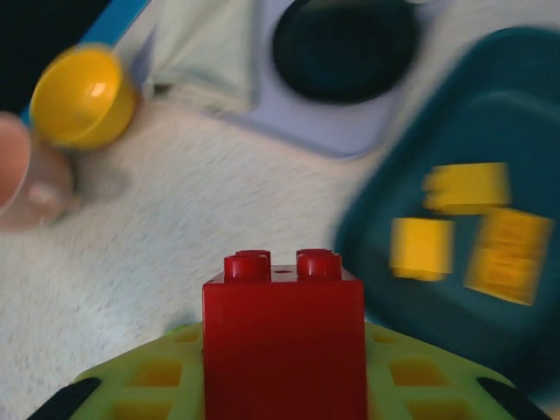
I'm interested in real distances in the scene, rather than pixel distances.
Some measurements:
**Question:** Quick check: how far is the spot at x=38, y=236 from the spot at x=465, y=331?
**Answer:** 44.1 cm.

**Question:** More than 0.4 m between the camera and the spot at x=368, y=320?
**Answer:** Nope.

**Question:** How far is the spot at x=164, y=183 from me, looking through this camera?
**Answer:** 36.3 cm.

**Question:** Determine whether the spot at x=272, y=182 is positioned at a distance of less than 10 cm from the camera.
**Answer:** Nope.

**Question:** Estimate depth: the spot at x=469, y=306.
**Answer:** 25.9 cm.

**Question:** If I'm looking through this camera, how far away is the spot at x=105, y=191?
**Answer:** 38.1 cm.

